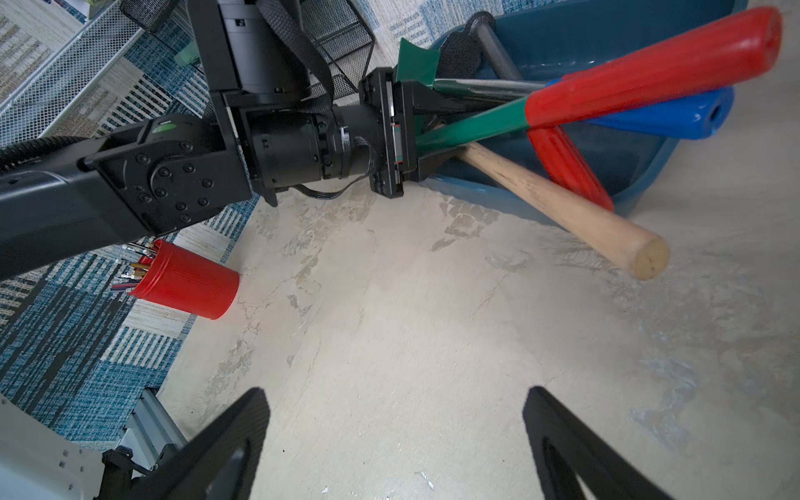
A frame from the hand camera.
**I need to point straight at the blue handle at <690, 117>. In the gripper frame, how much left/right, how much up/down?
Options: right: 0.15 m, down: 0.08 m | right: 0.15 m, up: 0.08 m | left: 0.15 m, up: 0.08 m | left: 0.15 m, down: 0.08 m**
right: 0.15 m, up: 0.08 m

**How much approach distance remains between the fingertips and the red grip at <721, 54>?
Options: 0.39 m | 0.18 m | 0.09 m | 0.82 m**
0.09 m

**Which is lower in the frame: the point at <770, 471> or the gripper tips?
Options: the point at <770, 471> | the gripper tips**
the point at <770, 471>

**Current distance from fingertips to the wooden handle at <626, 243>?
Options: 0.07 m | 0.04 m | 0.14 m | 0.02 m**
0.14 m

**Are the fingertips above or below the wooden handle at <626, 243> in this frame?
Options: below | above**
below

